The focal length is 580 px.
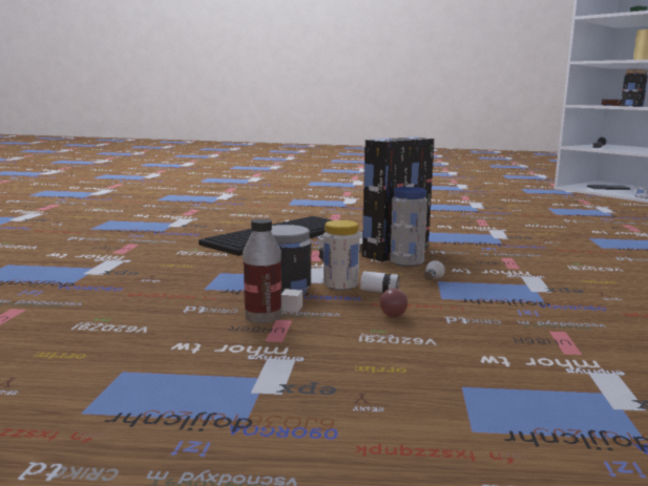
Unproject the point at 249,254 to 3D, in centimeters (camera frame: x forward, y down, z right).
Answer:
(83.6, 1.6, -10.5)

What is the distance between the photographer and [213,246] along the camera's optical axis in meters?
1.25

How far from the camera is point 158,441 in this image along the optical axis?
0.57 metres

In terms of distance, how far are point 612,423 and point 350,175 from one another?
1.92 m

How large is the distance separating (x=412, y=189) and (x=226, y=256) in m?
0.40

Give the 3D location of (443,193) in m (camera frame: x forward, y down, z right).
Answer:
(2.019, -0.173, 0.418)

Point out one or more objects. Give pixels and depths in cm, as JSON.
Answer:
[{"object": "jar", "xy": [409, 226], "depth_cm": 111.1}, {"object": "box", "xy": [382, 181], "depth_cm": 113.6}, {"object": "battery", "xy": [379, 281], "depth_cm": 97.1}]

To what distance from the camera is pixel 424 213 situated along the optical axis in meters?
1.12

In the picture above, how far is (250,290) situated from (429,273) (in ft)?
1.11

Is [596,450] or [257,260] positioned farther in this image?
[257,260]

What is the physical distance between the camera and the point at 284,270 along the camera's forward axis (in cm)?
96.5

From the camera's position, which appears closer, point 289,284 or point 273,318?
point 273,318

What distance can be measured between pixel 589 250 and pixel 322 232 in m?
0.61

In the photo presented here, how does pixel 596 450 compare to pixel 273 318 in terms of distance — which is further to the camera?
pixel 273 318

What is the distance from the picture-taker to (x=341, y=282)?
0.99 m

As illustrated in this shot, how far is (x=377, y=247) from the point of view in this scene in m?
1.17

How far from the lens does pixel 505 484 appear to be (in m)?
0.49

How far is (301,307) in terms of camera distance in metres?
0.92
